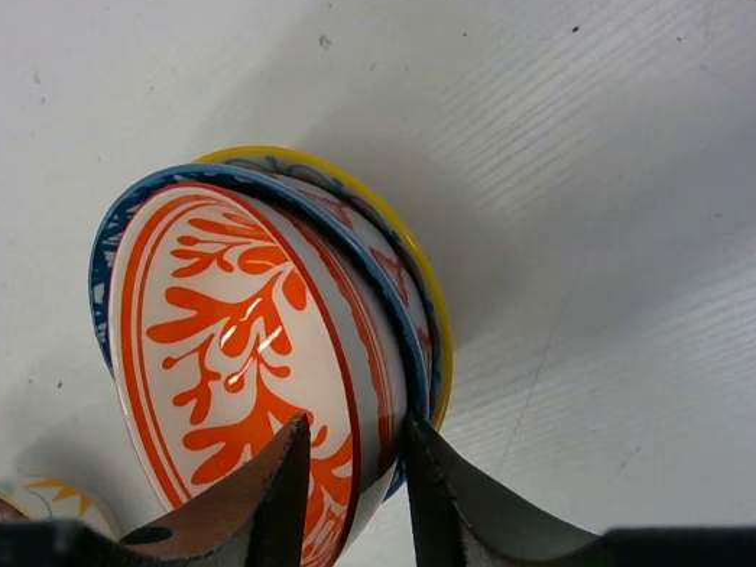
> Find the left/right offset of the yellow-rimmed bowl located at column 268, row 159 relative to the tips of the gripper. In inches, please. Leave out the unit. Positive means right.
-1.0
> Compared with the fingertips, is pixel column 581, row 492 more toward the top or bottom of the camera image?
Bottom
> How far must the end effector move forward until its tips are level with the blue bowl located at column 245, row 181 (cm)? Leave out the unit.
4.3
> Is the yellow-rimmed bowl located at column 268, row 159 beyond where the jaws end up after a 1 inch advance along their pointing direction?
Yes
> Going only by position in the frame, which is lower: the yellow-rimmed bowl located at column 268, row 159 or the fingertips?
The fingertips
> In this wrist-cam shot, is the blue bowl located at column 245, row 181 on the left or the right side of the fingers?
left
